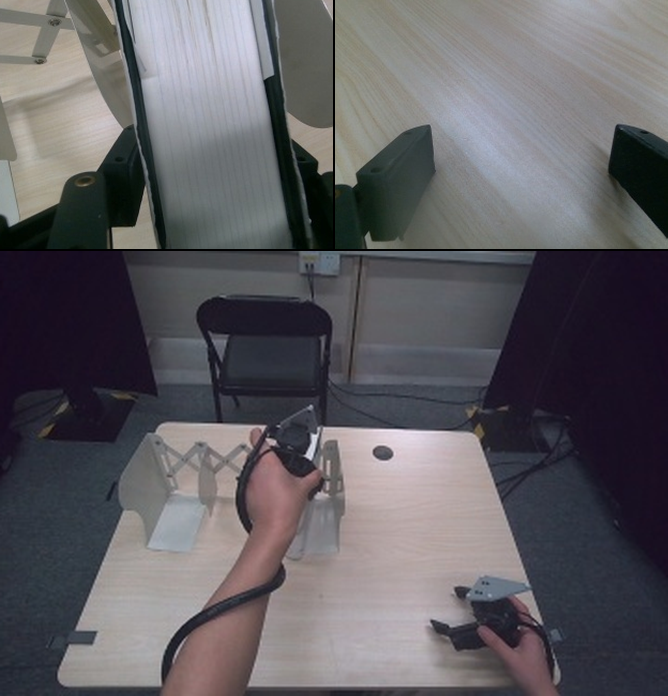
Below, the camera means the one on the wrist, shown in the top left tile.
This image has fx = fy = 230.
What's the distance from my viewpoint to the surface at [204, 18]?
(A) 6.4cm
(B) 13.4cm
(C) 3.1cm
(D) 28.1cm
(A) 6.4cm
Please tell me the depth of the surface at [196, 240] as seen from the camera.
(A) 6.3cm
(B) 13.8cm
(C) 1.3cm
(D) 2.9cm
(A) 6.3cm
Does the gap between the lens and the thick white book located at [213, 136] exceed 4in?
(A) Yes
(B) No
(B) No
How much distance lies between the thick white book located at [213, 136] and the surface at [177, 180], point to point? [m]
0.016m
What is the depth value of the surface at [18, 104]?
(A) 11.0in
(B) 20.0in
(A) 11.0in
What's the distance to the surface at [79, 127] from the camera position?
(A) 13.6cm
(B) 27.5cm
(B) 27.5cm
